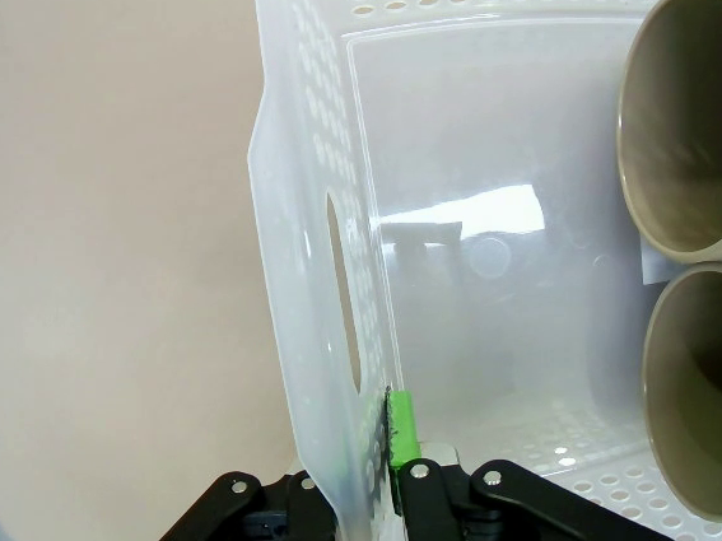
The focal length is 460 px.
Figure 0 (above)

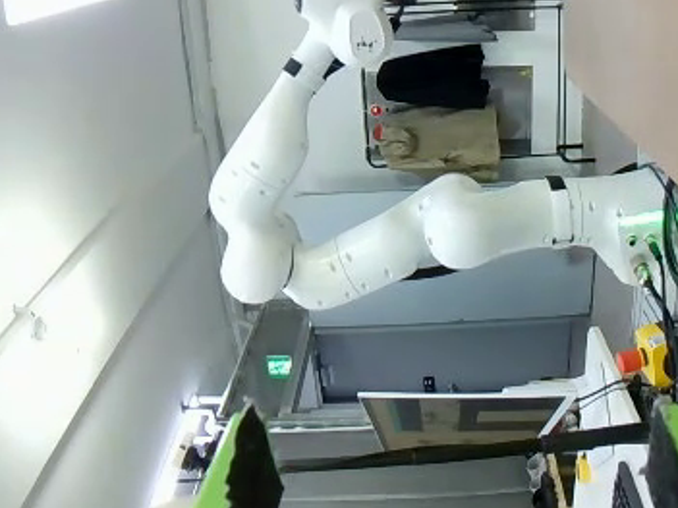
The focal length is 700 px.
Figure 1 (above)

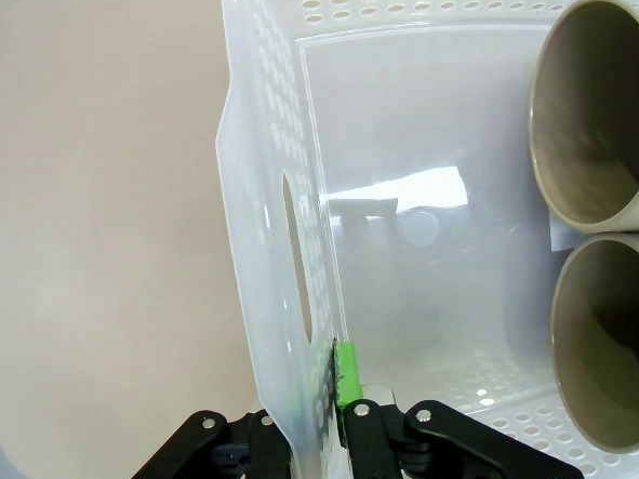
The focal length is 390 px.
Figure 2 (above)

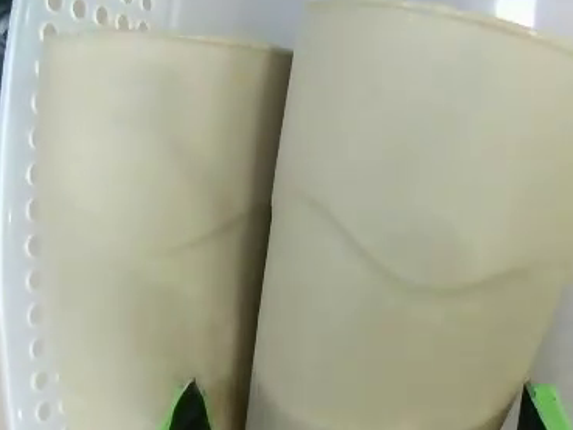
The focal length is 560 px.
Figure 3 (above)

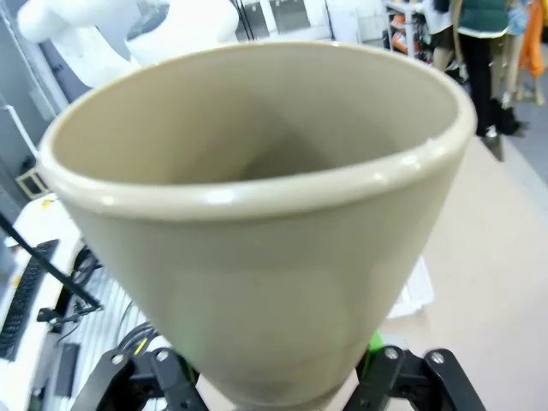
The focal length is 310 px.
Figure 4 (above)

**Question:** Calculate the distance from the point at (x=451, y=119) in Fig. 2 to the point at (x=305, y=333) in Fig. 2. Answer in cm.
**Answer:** 12.9 cm

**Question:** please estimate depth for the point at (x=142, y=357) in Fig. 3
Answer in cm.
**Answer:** Estimated at 14.1 cm.

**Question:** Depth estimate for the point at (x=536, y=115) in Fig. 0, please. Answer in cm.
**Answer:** Looks like 18.0 cm.

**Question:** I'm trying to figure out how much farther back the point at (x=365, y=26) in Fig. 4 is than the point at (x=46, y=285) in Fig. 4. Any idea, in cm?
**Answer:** It's 249.3 cm deeper.

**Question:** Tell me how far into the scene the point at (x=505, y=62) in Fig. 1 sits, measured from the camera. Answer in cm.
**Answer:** Close to 409.4 cm.

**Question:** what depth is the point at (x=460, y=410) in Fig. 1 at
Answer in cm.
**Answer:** Depth: 115.9 cm.

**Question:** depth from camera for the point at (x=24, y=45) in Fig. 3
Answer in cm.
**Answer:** Maybe 16.7 cm.

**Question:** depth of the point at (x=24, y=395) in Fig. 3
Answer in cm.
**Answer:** Its depth is about 17.5 cm.

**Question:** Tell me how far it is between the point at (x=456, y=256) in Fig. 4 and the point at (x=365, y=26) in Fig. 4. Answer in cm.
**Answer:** Around 376.7 cm, point to point.

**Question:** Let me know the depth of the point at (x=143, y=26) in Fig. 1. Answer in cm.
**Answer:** 339.1 cm, roughly.

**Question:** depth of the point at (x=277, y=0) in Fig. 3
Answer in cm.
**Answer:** It's roughly 23.5 cm from the lens.

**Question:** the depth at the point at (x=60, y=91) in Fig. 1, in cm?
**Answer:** That's 264.3 cm.

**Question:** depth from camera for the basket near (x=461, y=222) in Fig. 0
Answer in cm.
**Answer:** Estimated at 19.1 cm.

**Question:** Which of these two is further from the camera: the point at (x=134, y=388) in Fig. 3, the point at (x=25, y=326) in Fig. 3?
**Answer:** That's the point at (x=25, y=326) in Fig. 3.

